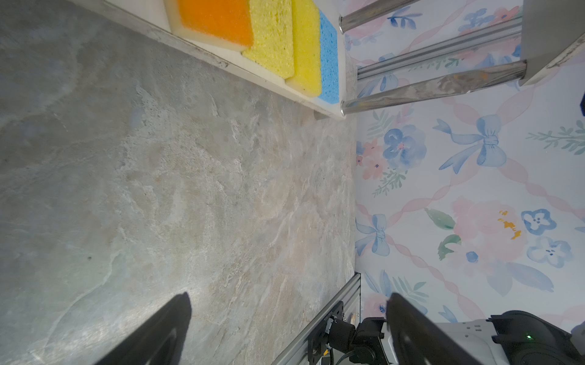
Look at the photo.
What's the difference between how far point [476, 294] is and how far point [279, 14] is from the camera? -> approx. 0.366 meters
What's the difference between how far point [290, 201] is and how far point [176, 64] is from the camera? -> approx. 0.181 meters
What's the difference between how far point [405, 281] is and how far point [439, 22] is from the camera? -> approx. 0.128 meters
